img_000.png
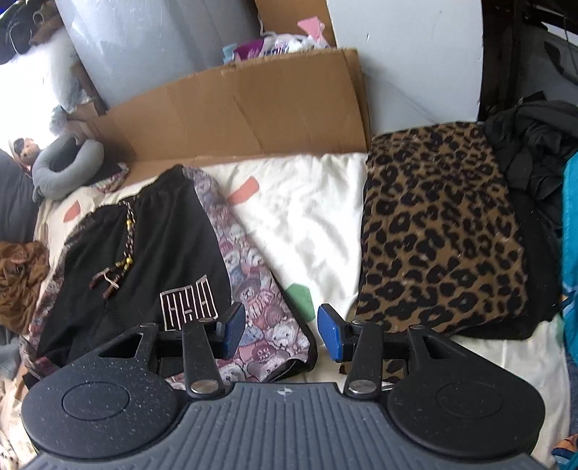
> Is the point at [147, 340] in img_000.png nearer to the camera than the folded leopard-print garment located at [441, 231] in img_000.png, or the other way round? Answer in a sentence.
Between the folded leopard-print garment located at [441, 231] in img_000.png and the point at [147, 340] in img_000.png, the lens is nearest to the point at [147, 340] in img_000.png.
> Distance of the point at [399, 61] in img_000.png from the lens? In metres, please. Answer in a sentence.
Along the camera's viewing axis, the point at [399, 61] in img_000.png is 0.32 metres out.
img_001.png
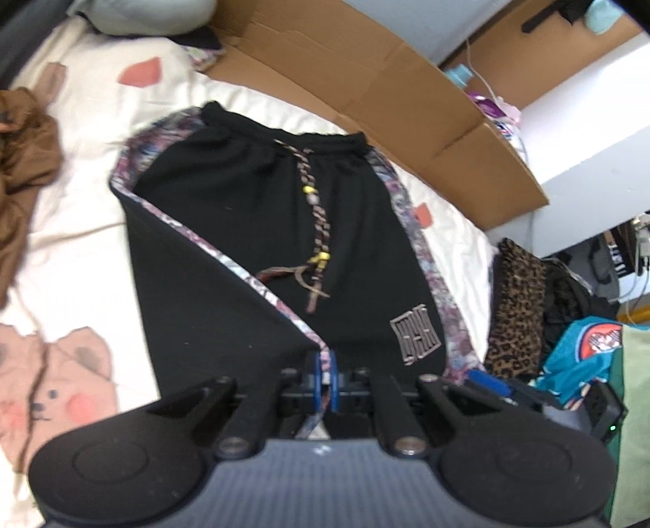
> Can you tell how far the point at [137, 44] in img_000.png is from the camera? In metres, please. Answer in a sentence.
The range from the camera to the point at [137, 44] in img_000.png is 0.43 metres.
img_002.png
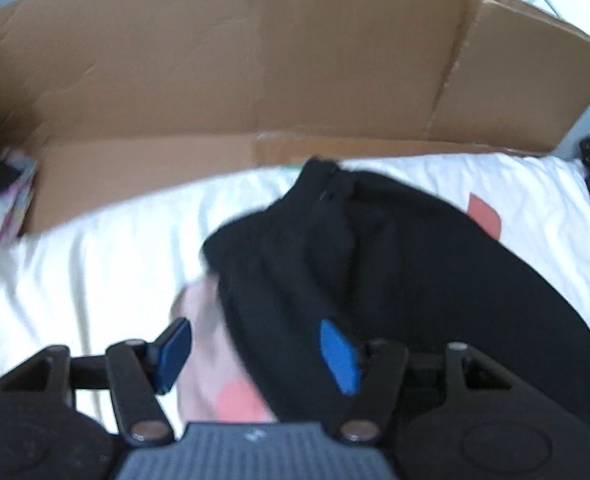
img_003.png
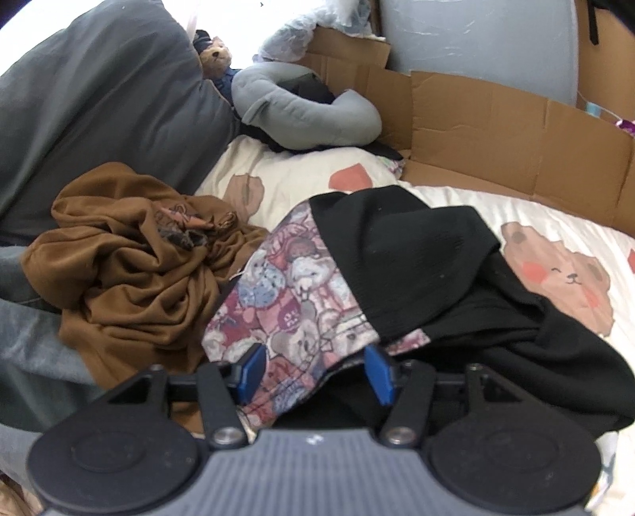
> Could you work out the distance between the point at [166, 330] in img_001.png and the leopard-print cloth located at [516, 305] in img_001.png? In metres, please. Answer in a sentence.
As the crow flies, the point at [166, 330] in img_001.png to the leopard-print cloth located at [516, 305] in img_001.png is 0.59 metres.
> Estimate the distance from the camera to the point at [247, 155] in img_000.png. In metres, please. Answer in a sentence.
The point at [247, 155] in img_000.png appears at a camera distance of 0.59 metres.
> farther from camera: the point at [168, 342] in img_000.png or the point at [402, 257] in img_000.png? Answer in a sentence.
Given the point at [168, 342] in img_000.png and the point at [402, 257] in img_000.png, the farther one from the lens is the point at [402, 257] in img_000.png.
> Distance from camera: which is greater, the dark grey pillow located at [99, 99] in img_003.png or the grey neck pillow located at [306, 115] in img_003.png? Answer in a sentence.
Of the dark grey pillow located at [99, 99] in img_003.png and the grey neck pillow located at [306, 115] in img_003.png, the more distant from the viewpoint is the grey neck pillow.
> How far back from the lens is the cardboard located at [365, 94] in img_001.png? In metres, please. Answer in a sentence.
The depth of the cardboard located at [365, 94] in img_001.png is 0.48 metres.
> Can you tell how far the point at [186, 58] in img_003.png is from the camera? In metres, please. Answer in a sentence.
The depth of the point at [186, 58] in img_003.png is 0.36 metres.
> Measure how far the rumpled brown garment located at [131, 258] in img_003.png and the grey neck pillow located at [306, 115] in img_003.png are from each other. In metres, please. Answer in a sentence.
From the rumpled brown garment located at [131, 258] in img_003.png to the grey neck pillow located at [306, 115] in img_003.png it is 0.34 metres.
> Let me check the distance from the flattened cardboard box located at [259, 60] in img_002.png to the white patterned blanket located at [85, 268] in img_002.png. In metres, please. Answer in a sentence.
The actual distance between the flattened cardboard box located at [259, 60] in img_002.png and the white patterned blanket located at [85, 268] in img_002.png is close to 0.24 metres.
